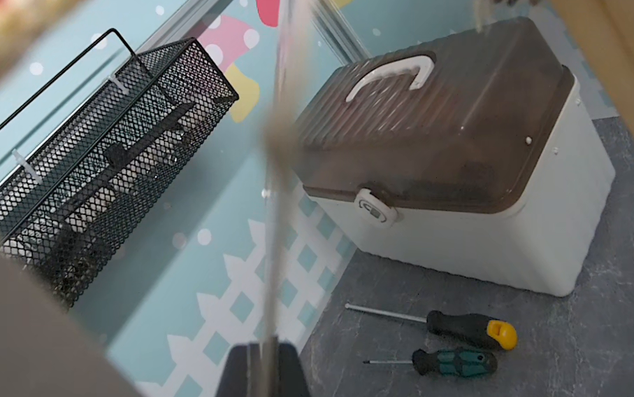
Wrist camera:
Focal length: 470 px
Camera-to-spot at (x=105, y=155) range (inches)? Leave out the unit. -> 18.7
what is distance between the spot at (x=168, y=137) and the spot at (x=321, y=198)
(in inches) Leave out the unit. -> 10.3
What's the camera depth reading for the spot at (x=321, y=198) (inches)? Leave out the unit. -> 26.5
Check whether the spot at (x=479, y=120) lies at a greater depth than the spot at (x=204, y=232). Reply YES or NO. -> NO.
How far does the camera sit from the spot at (x=512, y=186) (inches)? Leave out the unit. -> 17.9
How far does the spot at (x=168, y=137) lie from the point of view of this shot (inches)? Leave out the unit. -> 18.6
The spot at (x=105, y=155) and the spot at (x=479, y=120): distance (inches)? Leave out the unit. -> 14.6
